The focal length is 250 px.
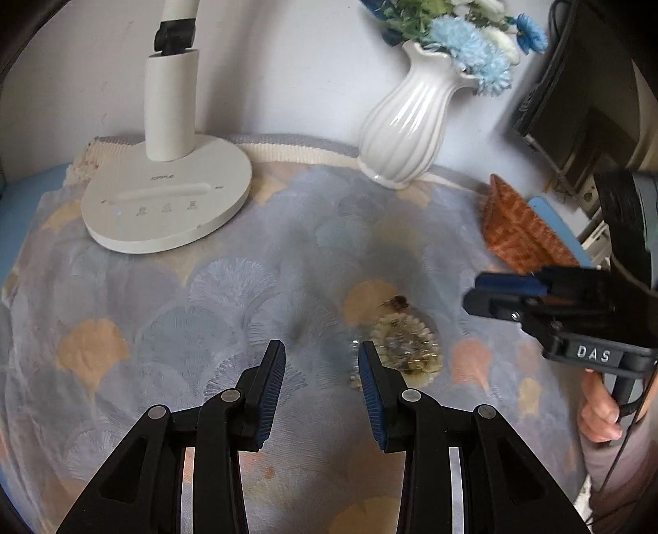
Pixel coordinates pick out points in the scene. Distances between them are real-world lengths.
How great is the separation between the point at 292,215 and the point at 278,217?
1.2 centimetres

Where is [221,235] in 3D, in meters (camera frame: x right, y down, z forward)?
(-0.073, -0.033, 0.170)

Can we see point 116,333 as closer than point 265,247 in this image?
Yes

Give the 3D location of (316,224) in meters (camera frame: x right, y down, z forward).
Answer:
(-0.006, -0.046, 0.204)

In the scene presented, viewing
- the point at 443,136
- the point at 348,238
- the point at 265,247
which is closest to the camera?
the point at 265,247

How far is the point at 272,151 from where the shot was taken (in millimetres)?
246

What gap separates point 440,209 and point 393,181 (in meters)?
0.077

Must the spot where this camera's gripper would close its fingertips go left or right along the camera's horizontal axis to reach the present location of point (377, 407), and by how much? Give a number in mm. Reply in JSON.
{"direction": "right", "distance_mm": 18}

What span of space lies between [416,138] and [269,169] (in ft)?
0.504

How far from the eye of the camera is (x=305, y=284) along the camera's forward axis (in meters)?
0.167

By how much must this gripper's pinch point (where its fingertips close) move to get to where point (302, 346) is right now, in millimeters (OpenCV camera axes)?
(-12, 3, 11)

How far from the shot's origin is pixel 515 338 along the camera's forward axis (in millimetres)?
204

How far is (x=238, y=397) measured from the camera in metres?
0.075

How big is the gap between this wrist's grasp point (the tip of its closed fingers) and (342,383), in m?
0.026

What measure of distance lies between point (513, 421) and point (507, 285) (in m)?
0.125

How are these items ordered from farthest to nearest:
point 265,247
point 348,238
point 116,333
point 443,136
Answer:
point 443,136, point 348,238, point 265,247, point 116,333

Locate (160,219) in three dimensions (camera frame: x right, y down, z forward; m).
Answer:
(-0.112, -0.042, 0.144)

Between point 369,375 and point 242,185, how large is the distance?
0.167 meters

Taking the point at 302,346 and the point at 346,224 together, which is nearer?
the point at 302,346

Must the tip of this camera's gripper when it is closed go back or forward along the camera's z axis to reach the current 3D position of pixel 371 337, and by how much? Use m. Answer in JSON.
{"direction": "forward", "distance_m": 0.022}

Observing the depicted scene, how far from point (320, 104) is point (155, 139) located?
0.655 ft

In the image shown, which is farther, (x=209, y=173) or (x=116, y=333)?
(x=209, y=173)

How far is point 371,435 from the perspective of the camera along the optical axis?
0.120 metres

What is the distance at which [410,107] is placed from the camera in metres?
0.199

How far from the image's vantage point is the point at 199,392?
10.8 cm

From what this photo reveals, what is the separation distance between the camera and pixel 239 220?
18.3cm

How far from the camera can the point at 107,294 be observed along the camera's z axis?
116mm
